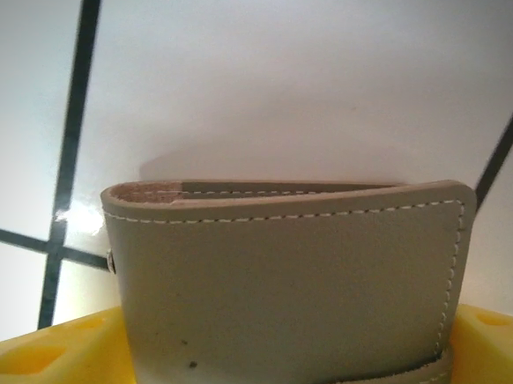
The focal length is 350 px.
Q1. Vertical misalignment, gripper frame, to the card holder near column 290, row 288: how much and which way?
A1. In the tool frame, the up-or-down offset from the tool line to the card holder near column 290, row 288 is 0.03 m up.

